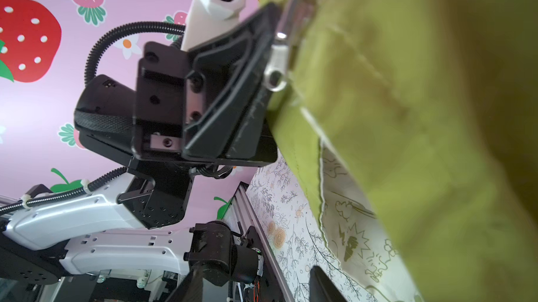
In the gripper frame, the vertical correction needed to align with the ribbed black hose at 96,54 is 9 centimetres up.
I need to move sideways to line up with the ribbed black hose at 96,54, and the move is 12 centimetres left.
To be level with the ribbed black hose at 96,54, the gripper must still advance 11 centimetres.
